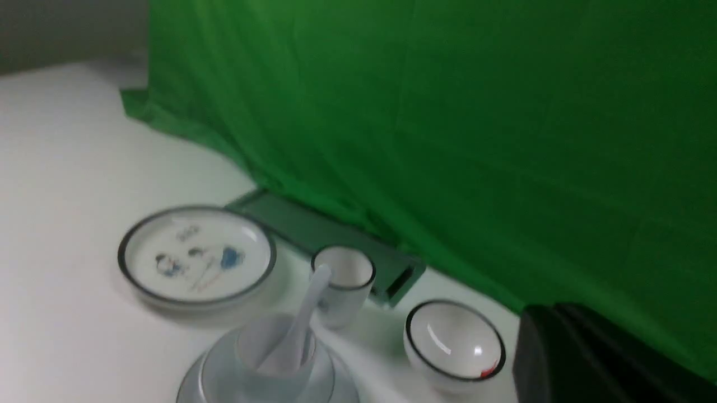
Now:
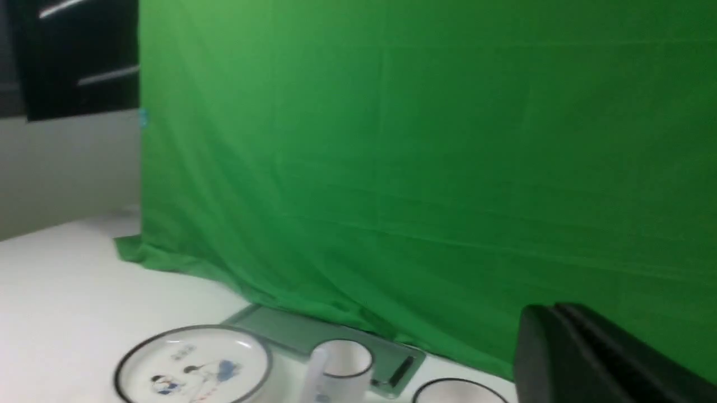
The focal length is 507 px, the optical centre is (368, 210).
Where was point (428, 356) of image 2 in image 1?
[428, 268]
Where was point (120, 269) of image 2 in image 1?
[127, 128]
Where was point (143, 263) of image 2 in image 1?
[150, 123]
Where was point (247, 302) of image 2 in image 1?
[254, 185]
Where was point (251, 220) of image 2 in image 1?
[265, 100]
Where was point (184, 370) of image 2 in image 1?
[188, 252]
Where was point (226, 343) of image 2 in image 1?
[231, 229]
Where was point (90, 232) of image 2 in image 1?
[95, 79]
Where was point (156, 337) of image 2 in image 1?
[161, 213]
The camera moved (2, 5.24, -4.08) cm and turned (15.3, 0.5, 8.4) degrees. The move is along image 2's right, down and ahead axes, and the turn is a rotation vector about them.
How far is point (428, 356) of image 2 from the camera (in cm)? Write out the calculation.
In image 1: (428, 268)
Lens distortion: small
With the camera's turn undone = (428, 268) rotated by (-15.3, -0.5, -8.4) degrees = (446, 402)
Shift in y = 402 − 356 = 46 px
Pixels from centre = 402 − 210 = 192 px
Depth = (focal length × move down − pixels from centre × move ahead) ÷ shift = (507 × 5.24 − 192 × (-4.08)) ÷ 46 = (2656.68 − (-783.36)) ÷ 46 = 3440.04 ÷ 46 = 74.8 cm
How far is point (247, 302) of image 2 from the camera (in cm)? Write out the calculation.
In image 1: (254, 185)
Lens distortion: small
With the camera's turn undone = (254, 185) rotated by (-15.3, -0.5, -8.4) degrees = (254, 340)
Shift in y = 340 − 302 = 38 px
Pixels from centre = 340 − 210 = 130 px
Depth = (focal length × move down − pixels from centre × move ahead) ÷ shift = (507 × 5.24 − 130 × (-4.08)) ÷ 38 = (2656.68 − (-530.4)) ÷ 38 = 3187.08 ÷ 38 = 83.9 cm
